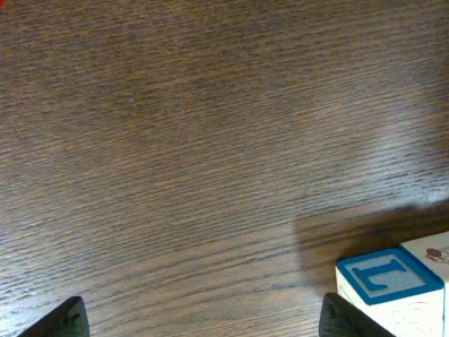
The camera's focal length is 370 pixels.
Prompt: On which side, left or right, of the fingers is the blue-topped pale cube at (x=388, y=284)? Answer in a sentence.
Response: The side of the gripper that the blue-topped pale cube at (x=388, y=284) is on is the right.

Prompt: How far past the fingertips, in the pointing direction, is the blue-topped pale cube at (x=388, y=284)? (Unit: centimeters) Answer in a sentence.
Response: Along the gripper's pointing direction, the blue-topped pale cube at (x=388, y=284) lies ahead of the fingertips by 4.0 centimeters.

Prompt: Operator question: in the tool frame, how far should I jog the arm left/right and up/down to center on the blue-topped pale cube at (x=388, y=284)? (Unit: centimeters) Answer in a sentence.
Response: To center the blue-topped pale cube at (x=388, y=284) on the tool axis, the gripper moves 7.1 centimeters to the right and 2.5 centimeters down.

